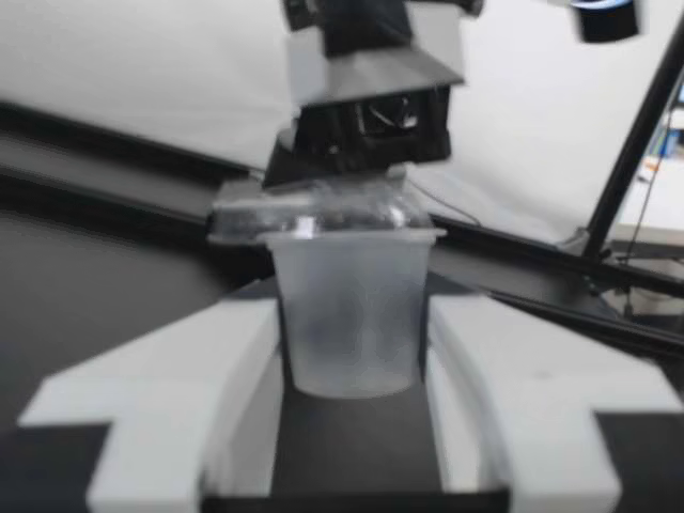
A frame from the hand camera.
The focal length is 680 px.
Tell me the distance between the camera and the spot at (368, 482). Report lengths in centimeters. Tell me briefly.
The camera is 37.2 cm from the spot at (368, 482).
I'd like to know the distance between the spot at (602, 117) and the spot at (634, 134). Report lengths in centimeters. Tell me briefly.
My estimate is 5.7 cm.
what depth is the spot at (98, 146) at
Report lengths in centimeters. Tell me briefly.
It's 70.0 cm away.
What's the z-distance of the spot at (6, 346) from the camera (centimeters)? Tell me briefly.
Approximately 39.0 cm.
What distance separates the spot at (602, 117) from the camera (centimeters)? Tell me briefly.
Somewhere near 77.4 cm.
